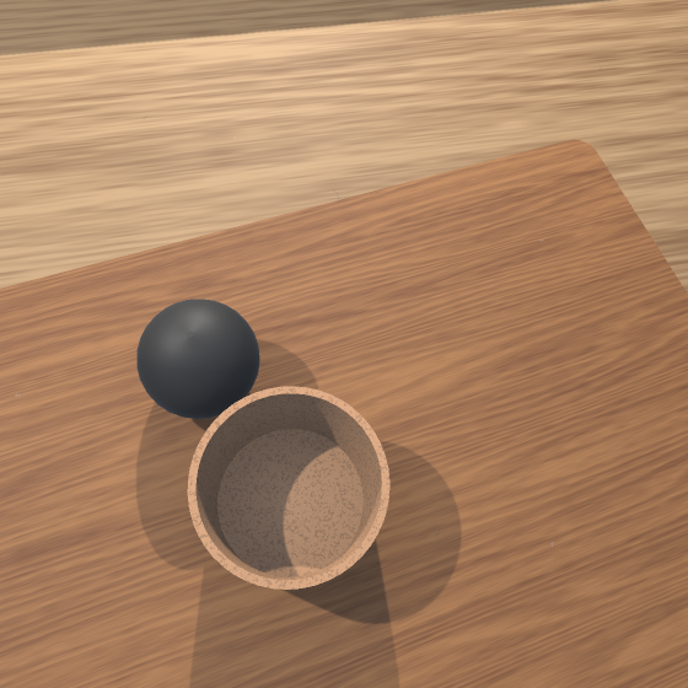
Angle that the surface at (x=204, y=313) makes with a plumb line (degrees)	63
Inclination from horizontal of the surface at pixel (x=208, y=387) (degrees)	51
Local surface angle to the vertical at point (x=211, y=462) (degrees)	4
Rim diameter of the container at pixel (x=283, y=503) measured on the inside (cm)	8.8
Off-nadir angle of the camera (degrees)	24
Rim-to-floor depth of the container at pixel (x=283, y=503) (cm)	5.3
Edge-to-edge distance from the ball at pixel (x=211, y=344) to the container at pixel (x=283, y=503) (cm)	0.9
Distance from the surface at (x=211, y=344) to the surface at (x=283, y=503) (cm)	9.8
